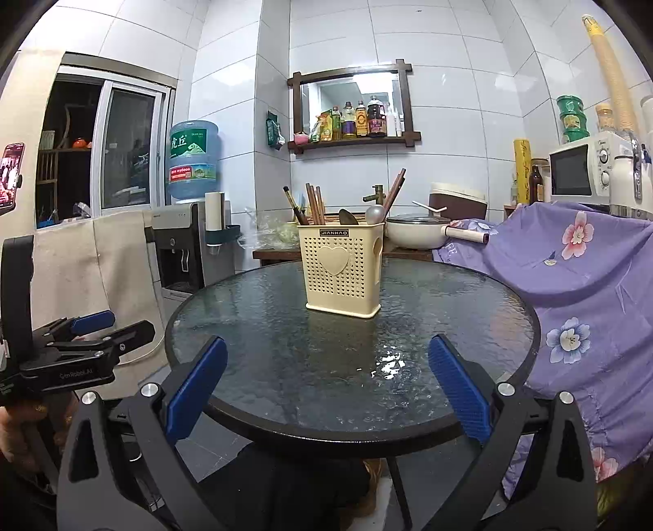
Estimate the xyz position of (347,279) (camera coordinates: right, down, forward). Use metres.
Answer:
(0.036, 0.026, 0.417)

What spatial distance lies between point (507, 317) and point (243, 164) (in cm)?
121.9

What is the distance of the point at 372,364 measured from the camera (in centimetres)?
29.4

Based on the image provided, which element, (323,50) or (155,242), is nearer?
(155,242)

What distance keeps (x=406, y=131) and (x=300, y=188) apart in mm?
720

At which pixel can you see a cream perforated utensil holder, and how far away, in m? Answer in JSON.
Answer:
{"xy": [342, 273], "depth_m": 0.419}

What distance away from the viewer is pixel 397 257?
94.5cm

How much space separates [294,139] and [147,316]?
50.17 inches

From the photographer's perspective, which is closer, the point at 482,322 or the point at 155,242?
the point at 482,322

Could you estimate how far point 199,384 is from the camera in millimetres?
80

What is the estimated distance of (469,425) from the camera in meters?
0.065

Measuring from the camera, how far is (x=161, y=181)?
1.110 metres

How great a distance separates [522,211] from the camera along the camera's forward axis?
890mm

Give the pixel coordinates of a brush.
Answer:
(296,210)

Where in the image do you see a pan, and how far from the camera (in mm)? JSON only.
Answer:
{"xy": [416, 236], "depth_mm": 931}

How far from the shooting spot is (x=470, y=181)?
118.7cm

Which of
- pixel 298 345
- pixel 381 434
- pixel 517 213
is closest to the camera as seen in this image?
pixel 381 434

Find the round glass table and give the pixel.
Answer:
[449,318]

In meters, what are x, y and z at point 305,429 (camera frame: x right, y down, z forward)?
(-0.019, 0.147, 0.188)

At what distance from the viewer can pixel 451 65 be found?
1021mm

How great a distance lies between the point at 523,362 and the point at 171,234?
1.274 m
